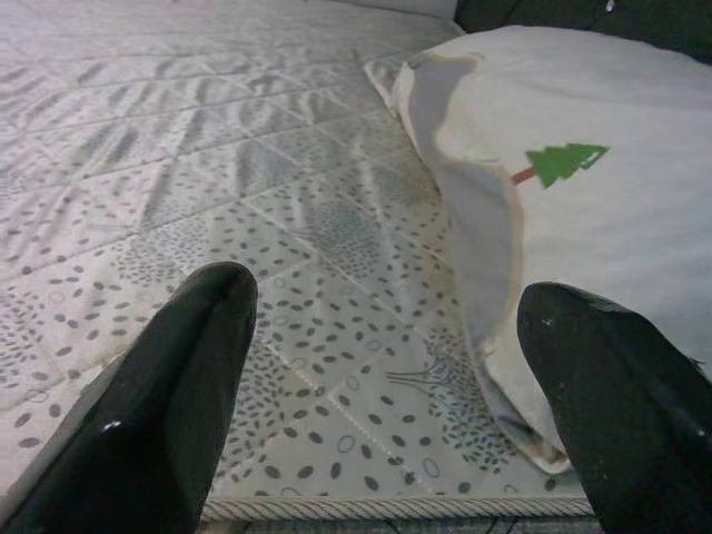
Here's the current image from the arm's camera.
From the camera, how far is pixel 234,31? About 0.875 m.
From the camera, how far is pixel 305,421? About 0.267 m.
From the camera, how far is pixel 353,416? About 0.276 m.
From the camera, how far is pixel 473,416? About 0.294 m.
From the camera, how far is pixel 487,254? About 0.319 m.
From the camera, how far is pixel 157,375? About 0.061 m.
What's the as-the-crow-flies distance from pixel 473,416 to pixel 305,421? approx 0.109 m
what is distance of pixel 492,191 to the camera The depth is 0.338 m.
